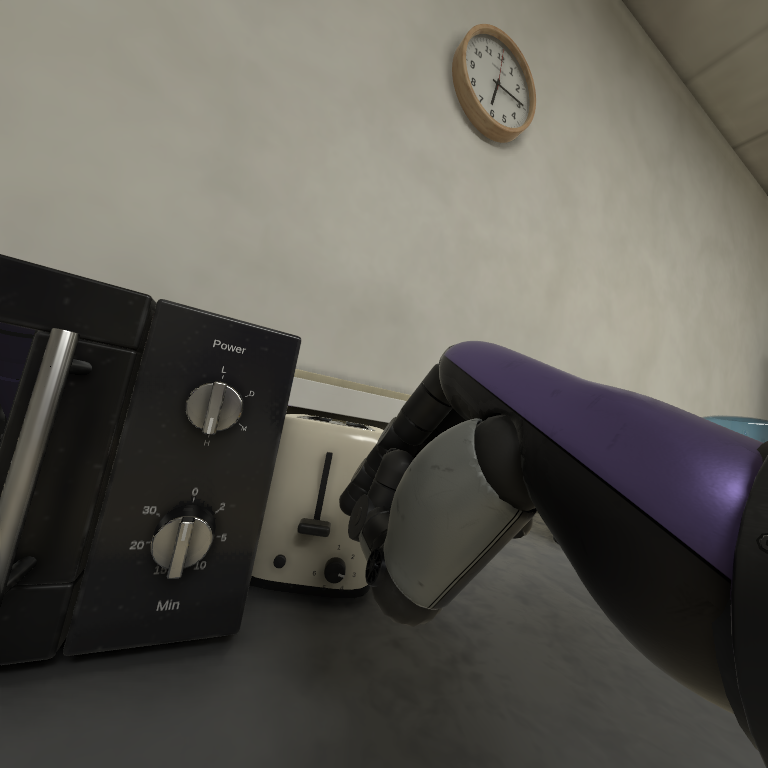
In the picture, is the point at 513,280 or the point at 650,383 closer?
the point at 513,280

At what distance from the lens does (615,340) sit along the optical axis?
4.094 ft

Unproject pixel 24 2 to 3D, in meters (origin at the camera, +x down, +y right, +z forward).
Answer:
(-0.618, -0.582, 0.508)

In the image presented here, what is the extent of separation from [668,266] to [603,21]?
1.023 meters

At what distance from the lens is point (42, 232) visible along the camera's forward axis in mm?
513

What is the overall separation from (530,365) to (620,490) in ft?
0.230

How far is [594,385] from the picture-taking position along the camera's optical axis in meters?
0.110

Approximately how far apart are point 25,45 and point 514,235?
3.660ft

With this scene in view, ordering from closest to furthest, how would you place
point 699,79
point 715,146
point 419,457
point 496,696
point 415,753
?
point 419,457 < point 415,753 < point 496,696 < point 699,79 < point 715,146

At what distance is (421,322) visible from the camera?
0.839 m

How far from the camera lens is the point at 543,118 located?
1077 millimetres

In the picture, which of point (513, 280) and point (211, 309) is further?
point (513, 280)

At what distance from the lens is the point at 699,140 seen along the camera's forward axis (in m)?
1.626

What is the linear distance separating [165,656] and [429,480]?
0.904ft

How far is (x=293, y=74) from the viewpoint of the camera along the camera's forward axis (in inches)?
27.54

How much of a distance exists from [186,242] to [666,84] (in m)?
2.230

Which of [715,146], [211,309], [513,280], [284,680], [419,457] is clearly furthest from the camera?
[715,146]

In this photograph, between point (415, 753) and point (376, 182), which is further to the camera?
point (376, 182)

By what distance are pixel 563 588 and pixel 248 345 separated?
57.1 centimetres

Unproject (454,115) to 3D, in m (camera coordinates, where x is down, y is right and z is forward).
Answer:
(-0.772, 0.203, 0.903)

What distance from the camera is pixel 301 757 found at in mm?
189

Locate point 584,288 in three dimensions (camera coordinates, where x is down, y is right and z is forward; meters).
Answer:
(-0.354, 0.743, 1.163)

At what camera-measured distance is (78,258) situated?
20.95 inches
